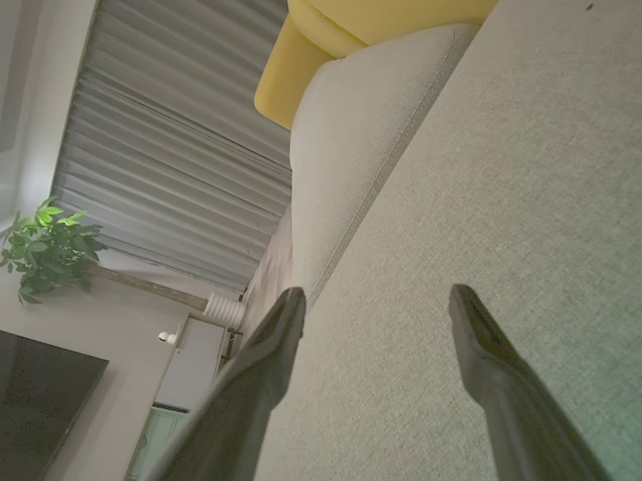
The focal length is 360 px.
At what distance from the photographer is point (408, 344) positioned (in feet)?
0.67

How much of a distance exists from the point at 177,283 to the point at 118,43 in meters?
2.17

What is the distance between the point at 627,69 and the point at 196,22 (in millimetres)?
3684

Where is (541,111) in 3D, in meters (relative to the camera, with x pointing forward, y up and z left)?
(0.187, 0.072, -0.121)

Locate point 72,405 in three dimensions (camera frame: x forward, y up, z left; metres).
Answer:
(2.349, -1.032, 1.549)

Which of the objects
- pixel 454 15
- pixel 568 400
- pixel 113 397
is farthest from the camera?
pixel 113 397

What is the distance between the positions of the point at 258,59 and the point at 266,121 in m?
0.51

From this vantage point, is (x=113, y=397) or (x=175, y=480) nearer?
(x=175, y=480)

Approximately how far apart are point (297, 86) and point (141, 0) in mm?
1617

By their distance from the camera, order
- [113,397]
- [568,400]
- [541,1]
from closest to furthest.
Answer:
[568,400] → [541,1] → [113,397]

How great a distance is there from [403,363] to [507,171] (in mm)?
125

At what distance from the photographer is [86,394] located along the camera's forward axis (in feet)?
8.01

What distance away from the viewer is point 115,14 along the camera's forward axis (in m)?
3.17

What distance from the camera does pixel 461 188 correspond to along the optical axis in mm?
225

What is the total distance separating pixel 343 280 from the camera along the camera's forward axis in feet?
1.18

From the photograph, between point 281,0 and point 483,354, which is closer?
point 483,354

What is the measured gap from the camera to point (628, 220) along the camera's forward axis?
0.12 meters

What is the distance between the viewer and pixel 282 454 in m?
0.31

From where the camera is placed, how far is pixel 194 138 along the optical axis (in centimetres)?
356.7

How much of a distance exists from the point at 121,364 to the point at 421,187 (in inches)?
123.45

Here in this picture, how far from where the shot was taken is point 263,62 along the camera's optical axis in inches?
130.54

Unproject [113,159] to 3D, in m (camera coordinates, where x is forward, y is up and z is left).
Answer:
(3.618, 0.735, 1.891)
